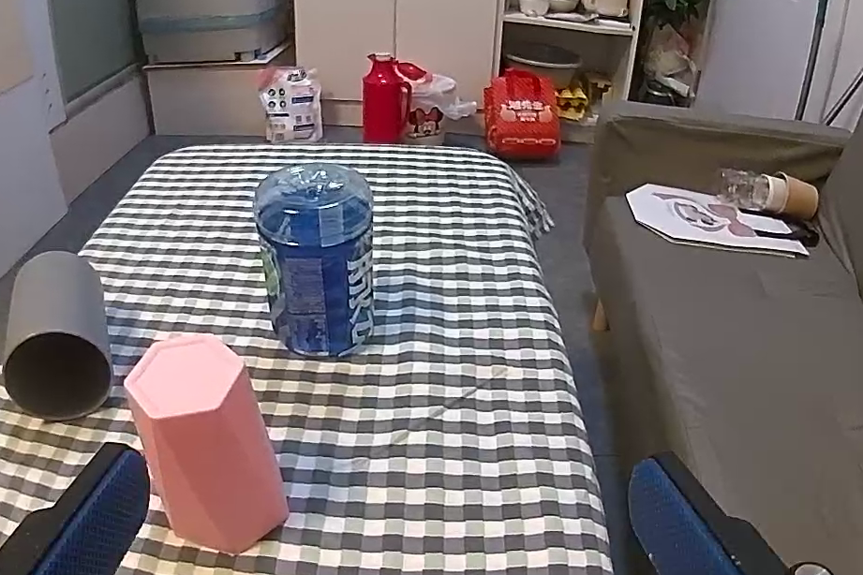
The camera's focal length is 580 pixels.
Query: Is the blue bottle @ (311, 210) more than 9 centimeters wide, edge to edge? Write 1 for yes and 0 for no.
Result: 0
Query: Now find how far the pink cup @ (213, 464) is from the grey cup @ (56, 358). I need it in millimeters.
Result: Roughly 200 millimeters.
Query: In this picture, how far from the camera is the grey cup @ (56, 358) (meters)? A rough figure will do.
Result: Roughly 0.35 meters.
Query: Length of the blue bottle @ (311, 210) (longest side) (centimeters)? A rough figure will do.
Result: Roughly 12 centimeters.
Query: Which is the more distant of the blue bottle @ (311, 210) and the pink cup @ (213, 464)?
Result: The blue bottle.
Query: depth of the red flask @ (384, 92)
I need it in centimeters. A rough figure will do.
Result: Roughly 162 centimeters.
